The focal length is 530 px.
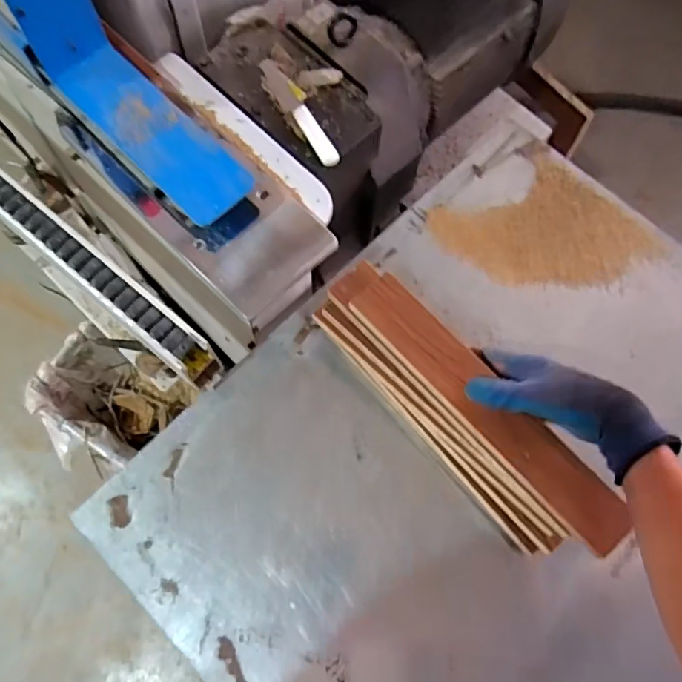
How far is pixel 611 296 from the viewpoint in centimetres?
72.1

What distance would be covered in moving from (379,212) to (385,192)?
3.1cm

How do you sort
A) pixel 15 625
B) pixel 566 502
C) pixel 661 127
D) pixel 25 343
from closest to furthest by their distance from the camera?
pixel 566 502
pixel 15 625
pixel 25 343
pixel 661 127

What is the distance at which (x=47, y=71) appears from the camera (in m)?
0.613

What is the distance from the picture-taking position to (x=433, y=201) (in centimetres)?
77.3

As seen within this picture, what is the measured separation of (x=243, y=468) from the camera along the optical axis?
61.3 cm

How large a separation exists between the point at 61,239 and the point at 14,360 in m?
1.207

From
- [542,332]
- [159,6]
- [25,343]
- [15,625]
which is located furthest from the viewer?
[25,343]

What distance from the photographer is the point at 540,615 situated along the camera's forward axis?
59.7cm

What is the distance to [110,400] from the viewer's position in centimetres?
133.9

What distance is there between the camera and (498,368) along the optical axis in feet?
1.833

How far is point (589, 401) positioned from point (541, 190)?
0.419 metres

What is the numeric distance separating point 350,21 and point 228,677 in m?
0.795

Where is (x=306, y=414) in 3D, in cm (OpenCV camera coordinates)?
(-4.4, 9.3, 64.5)

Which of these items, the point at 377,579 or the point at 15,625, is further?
the point at 15,625

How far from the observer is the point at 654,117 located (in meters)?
2.002

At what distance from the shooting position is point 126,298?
566 millimetres

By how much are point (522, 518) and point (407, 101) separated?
550 millimetres

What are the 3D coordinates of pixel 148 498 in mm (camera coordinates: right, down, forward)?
(-226, 186, 596)

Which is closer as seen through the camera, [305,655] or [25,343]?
[305,655]

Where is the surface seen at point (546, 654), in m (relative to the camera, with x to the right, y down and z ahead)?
(0.236, 0.362, 0.578)

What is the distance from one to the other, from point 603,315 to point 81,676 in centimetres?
137.5

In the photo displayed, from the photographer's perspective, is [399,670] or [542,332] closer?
[399,670]
